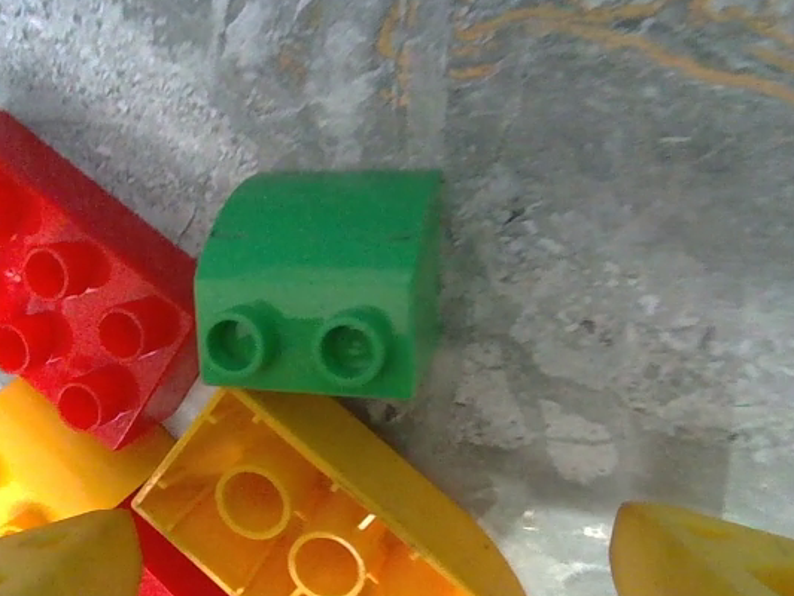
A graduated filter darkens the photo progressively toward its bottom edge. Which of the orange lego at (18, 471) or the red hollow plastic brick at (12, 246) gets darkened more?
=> the orange lego
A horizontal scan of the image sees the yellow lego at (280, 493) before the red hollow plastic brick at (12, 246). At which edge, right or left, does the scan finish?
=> left
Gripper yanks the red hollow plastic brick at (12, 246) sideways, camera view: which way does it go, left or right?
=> right
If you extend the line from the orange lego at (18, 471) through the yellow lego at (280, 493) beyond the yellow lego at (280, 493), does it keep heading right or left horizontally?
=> right
